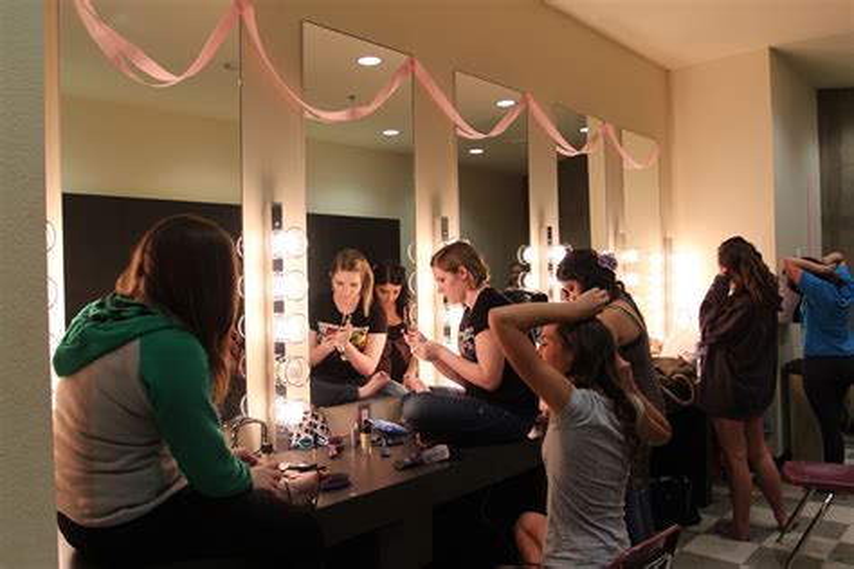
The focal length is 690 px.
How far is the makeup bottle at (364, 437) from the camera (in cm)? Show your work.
Endpoints: (365, 419), (365, 451)
Actual span ≈ 10.2 cm
Span in pixels = 451 - 419 = 32 px
Depth = focal length * actual span / span in pixels = 690 * 10.2 / 32 = 219.9 cm
